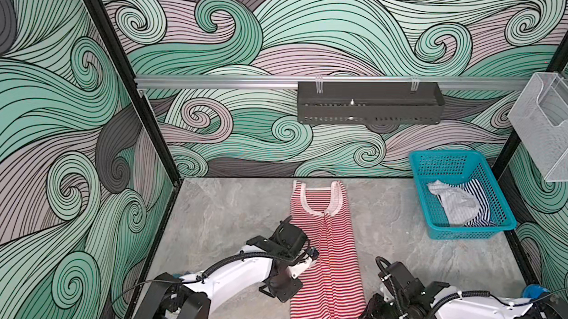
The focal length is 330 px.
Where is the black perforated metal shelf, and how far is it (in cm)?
(414, 101), 97.0 cm
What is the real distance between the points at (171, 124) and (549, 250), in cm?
124.1
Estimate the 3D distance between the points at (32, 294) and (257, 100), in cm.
73.1
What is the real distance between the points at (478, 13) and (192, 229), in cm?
102.6
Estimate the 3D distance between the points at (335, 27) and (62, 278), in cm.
88.1
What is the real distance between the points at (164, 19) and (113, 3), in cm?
12.1
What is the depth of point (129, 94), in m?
0.979
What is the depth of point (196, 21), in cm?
85.6
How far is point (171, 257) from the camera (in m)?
1.028
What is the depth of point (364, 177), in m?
1.254
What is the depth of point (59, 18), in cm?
72.5
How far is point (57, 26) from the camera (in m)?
0.718
